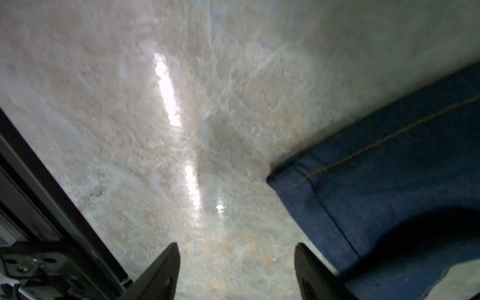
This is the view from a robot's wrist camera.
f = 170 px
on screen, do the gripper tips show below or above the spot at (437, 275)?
above

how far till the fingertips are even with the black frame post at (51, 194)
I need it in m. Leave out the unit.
0.029

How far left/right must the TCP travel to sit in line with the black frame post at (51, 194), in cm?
left 12.8

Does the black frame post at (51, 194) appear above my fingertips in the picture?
yes

